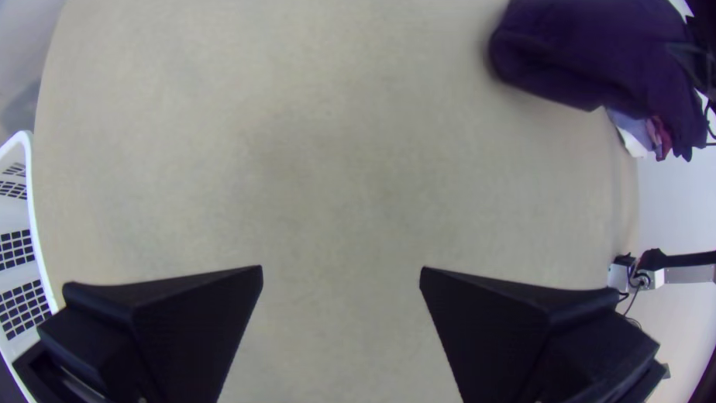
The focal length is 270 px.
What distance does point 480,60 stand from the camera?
25.8cm

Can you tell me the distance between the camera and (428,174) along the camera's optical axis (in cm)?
24.0

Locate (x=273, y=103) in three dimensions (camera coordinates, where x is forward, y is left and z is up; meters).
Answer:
(0.204, 0.070, 0.082)

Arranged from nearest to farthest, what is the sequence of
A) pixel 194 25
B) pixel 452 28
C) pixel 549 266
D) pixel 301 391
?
pixel 194 25
pixel 301 391
pixel 452 28
pixel 549 266

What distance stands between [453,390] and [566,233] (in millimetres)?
271

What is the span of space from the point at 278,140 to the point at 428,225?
0.152 m

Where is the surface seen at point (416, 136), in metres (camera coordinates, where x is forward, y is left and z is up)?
(0.237, -0.054, 0.060)

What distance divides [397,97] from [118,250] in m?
0.299

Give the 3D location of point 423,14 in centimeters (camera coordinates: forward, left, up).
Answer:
(23.9, -7.7, 20.8)

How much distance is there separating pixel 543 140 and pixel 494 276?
0.189 m

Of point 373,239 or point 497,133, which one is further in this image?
point 497,133

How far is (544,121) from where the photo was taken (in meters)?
0.287

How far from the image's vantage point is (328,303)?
0.220 m

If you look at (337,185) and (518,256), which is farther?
(518,256)

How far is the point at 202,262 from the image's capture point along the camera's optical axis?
0.193 m

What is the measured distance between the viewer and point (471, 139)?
253 mm

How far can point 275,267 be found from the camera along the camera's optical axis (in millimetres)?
208

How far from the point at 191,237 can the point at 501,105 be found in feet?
1.133

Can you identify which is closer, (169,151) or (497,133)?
(169,151)

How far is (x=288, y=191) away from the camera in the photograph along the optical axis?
0.210m

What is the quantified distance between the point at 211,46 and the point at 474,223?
0.308 metres

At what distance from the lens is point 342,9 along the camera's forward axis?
217mm

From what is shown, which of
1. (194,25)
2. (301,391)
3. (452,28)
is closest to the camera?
(194,25)
